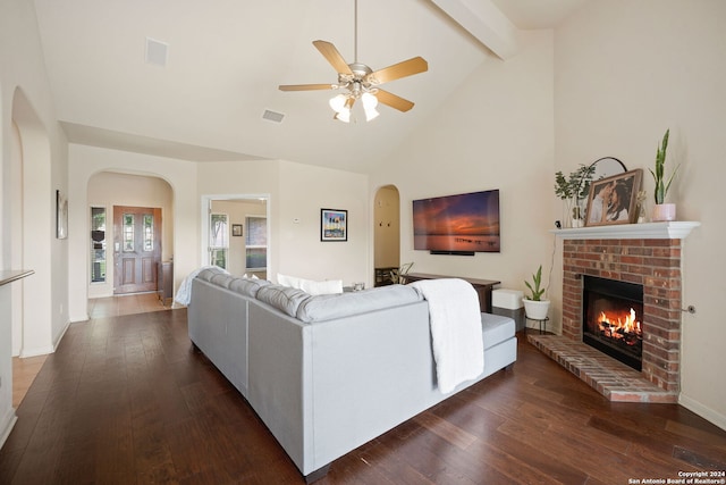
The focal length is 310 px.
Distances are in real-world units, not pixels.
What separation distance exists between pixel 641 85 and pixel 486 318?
97.6 inches

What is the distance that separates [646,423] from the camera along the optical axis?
2080 mm

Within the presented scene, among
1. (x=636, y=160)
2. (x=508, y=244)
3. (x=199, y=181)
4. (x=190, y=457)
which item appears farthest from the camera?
(x=199, y=181)

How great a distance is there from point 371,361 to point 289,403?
48 centimetres

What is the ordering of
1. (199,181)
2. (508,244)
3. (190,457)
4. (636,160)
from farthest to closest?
(199,181) → (508,244) → (636,160) → (190,457)

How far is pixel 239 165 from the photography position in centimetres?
564

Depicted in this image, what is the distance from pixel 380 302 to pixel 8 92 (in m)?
2.80

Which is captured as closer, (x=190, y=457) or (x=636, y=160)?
(x=190, y=457)

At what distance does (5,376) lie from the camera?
1.95 meters

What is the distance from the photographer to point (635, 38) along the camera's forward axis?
286 cm

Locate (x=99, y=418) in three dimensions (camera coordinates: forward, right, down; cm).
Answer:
(213, -179, 119)

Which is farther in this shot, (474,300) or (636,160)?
(636,160)

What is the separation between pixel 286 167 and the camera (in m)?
5.77

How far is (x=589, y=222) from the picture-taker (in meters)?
3.22

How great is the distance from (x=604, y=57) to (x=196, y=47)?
4278 millimetres

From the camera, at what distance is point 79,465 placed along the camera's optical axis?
168 centimetres

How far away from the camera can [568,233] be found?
339cm

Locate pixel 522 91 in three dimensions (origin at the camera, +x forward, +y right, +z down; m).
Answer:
(4.26, 2.16, -2.04)

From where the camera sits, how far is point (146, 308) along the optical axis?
18.1 ft

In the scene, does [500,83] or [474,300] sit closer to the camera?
[474,300]

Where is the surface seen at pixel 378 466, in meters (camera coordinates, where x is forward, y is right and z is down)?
(1.69, 0.08, 1.20)

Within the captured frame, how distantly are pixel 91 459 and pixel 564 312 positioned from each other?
14.1 ft

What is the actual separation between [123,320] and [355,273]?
159 inches
